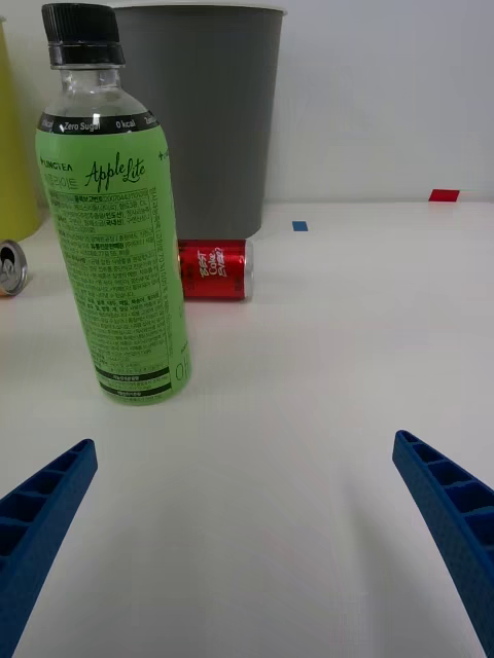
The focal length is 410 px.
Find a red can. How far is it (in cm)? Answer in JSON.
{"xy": [215, 269], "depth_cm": 34.7}
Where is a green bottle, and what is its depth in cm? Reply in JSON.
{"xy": [115, 221], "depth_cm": 19.1}
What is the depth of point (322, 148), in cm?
58.2
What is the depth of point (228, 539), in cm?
19.0
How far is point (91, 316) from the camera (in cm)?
22.4
